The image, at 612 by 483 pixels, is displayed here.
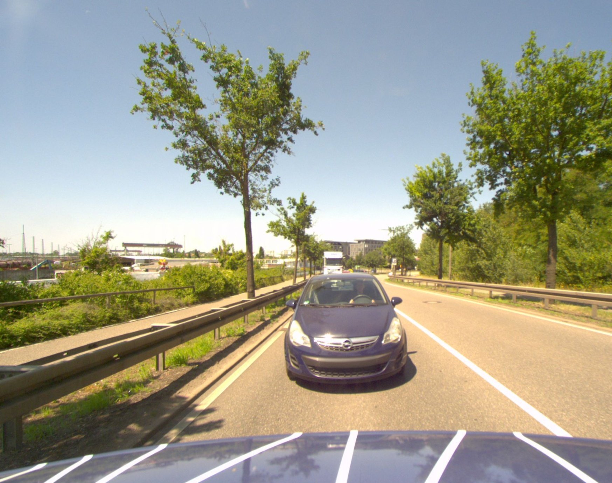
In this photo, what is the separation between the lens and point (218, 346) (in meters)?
6.69

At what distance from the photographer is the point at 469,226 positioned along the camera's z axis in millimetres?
20667

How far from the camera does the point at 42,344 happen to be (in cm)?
728

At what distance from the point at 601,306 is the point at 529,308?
12.3ft

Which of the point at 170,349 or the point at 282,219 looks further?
the point at 282,219

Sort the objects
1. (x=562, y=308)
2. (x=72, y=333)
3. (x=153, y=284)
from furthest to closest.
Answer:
(x=153, y=284) > (x=562, y=308) > (x=72, y=333)

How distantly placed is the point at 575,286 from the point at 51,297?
24120 millimetres

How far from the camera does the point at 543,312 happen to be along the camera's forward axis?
8.86 meters

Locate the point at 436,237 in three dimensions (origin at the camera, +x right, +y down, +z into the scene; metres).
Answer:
(9.20, -0.31, 21.10)

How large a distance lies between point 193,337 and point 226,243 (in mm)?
24666

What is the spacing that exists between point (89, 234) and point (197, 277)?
7838 mm

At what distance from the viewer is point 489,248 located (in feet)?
83.8

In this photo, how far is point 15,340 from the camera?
271 inches

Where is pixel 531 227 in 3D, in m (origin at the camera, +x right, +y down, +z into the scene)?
(23.14, -1.51, 29.67)

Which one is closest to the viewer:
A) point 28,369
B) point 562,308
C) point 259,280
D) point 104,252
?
point 28,369

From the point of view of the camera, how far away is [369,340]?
3897mm

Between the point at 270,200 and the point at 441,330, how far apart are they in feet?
22.7

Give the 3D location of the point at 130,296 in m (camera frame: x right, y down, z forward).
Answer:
(-5.01, 1.67, 10.17)

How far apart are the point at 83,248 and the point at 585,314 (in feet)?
73.5

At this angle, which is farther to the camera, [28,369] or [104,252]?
[104,252]

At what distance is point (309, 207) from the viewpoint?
2337 cm

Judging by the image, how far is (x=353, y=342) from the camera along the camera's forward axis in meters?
3.88
